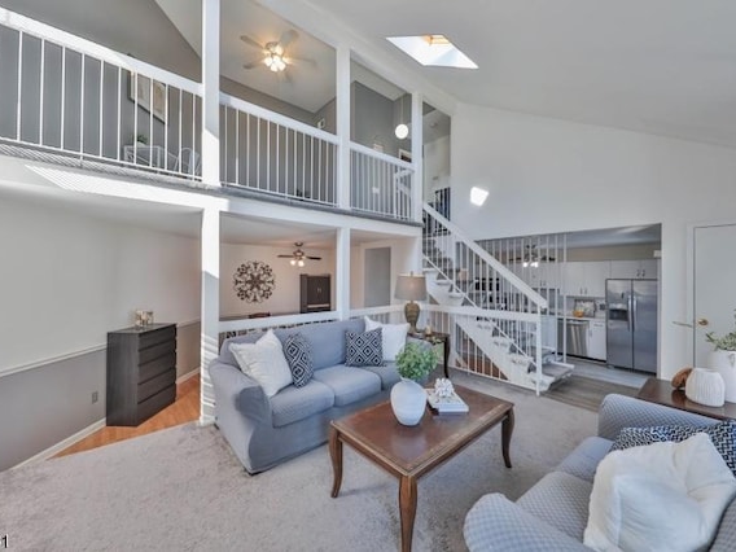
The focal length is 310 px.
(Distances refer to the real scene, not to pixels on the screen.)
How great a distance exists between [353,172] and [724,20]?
5.06 meters

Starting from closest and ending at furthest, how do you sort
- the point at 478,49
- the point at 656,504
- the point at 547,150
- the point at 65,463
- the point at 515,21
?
the point at 656,504
the point at 65,463
the point at 515,21
the point at 478,49
the point at 547,150

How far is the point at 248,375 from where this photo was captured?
95.7 inches

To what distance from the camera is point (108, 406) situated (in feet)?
11.1

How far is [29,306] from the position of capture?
265cm

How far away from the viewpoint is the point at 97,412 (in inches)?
129

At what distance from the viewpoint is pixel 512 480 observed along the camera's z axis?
223 centimetres

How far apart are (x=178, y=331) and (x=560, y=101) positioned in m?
6.01

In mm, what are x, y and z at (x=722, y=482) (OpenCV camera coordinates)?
(1181, 692, 1093)

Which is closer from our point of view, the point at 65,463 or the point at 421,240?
the point at 65,463

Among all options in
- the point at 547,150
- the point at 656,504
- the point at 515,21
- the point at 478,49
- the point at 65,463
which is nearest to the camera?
the point at 656,504

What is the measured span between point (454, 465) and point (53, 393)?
147 inches

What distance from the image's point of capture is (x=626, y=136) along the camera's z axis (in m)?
3.91

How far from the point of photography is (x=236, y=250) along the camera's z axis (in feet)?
19.2

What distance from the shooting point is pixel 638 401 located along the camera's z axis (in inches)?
78.4

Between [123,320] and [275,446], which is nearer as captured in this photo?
[275,446]

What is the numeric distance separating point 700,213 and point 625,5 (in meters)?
2.57

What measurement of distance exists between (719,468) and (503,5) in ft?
10.7

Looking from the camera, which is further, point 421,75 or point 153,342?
point 421,75

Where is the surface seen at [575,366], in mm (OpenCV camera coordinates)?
(3479, 1519, 5388)

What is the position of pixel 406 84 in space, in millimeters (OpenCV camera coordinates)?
(569, -2972, 4841)

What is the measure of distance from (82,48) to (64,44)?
11 centimetres

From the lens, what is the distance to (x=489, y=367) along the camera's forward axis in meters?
4.75
